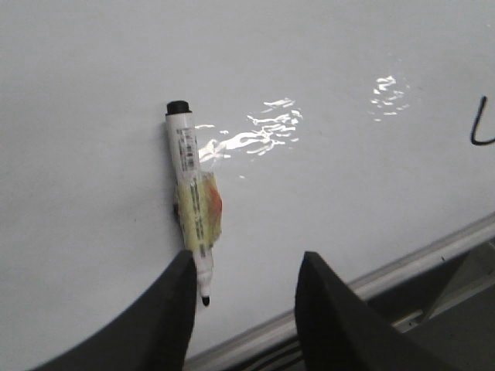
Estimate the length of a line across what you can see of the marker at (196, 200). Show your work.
Real span ~ 12.2 cm
Opposite edges: (184, 101), (209, 294)
Apparent span = sqrt((209 - 184)**2 + (294 - 101)**2) = 195 px
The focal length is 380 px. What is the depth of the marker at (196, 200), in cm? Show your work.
Distance = focal length * real span / apparent span = 380 * 12.2 / 195 = 23.8 cm
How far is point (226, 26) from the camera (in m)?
0.23
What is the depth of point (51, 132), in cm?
21.9
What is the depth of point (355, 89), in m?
0.27
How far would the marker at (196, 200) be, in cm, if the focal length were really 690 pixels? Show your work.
Distance = focal length * real span / apparent span = 690 * 12.2 / 195 = 43.2 cm
